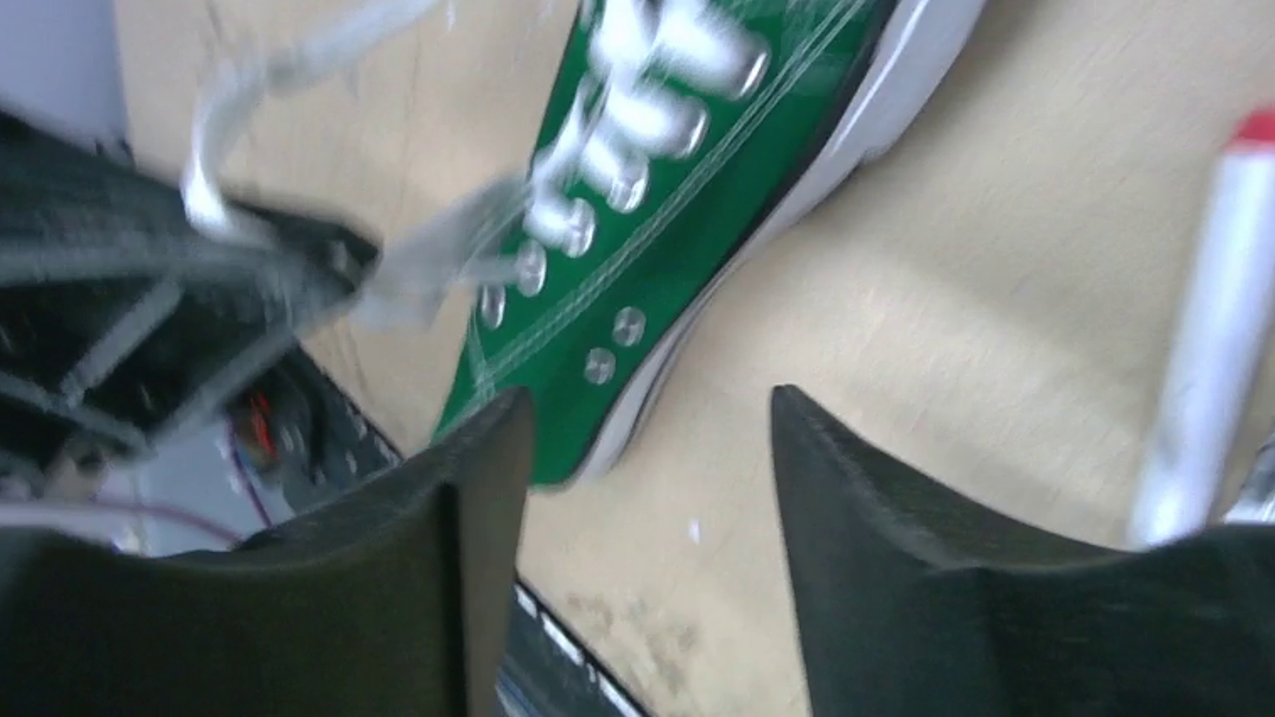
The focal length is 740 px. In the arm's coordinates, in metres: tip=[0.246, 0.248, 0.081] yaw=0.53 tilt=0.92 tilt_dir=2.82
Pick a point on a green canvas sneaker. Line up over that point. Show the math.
Green canvas sneaker: at (776, 21)
Where the gripper would land: (821, 329)
Offset right in the picture ≈ 0.012 m (measured parallel to the ground, though from here the point appears left of the landing spot)
Offset up in the picture ≈ 0.073 m
Picture right, in the arm's axes = (cos(yaw), sin(yaw)) = (cos(0.53), sin(0.53)) = (0.863, 0.506)
Picture up, in the arm's axes = (-sin(yaw), cos(yaw)) = (-0.506, 0.863)
Move = offset right × picture right + offset up × picture up = 0.012 × (0.863, 0.506) + 0.073 × (-0.506, 0.863) = (-0.027, 0.069) m
Target = tip + move = (0.246, 0.248) + (-0.027, 0.069) = (0.219, 0.317) m
Distance to move = √((-0.027)² + 0.069²) = 0.074 m
Lined up to begin with (within 0.02 m)? 0.074 ≥ 0.02, so no
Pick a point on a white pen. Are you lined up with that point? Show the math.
White pen: at (1262, 189)
Where the gripper would land: (821, 329)
Offset right in the picture ≈ 0.089 m
Offset up in the picture ≈ 0.044 m
Picture right, in the arm's axes = (cos(yaw), sin(yaw)) = (cos(0.53), sin(0.53)) = (0.863, 0.506)
Picture up, in the arm's axes = (-sin(yaw), cos(yaw)) = (-0.506, 0.863)
Move = offset right × picture right + offset up × picture up = 0.089 × (0.863, 0.506) + 0.044 × (-0.506, 0.863) = (0.055, 0.083) m
Target = tip + move = (0.246, 0.248) + (0.055, 0.083) = (0.301, 0.331) m
Distance to move = √(0.055² + 0.083²) = 0.100 m
Lined up (within 0.02 m)? 0.100 ≥ 0.02, so no
